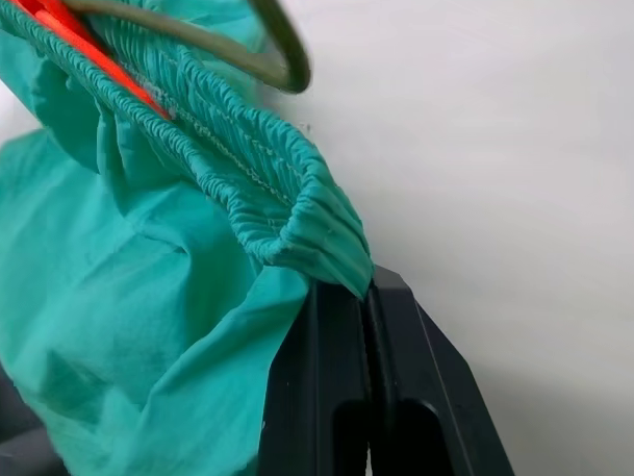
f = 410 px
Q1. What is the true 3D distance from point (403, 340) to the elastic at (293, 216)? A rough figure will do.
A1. Close to 0.03 metres.

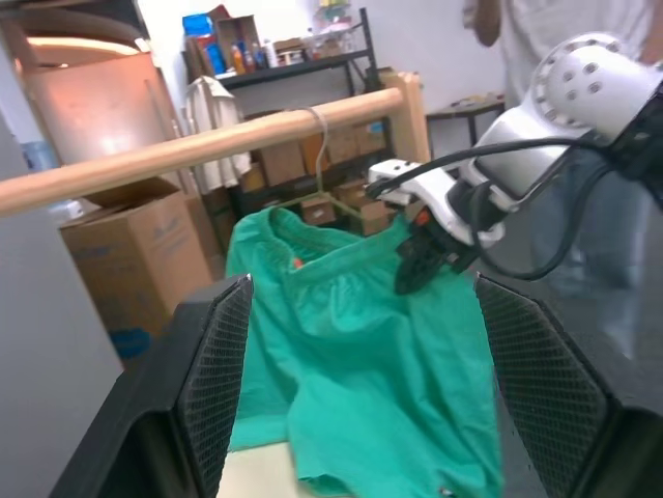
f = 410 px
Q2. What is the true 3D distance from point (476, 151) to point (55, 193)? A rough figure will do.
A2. Close to 0.34 metres.

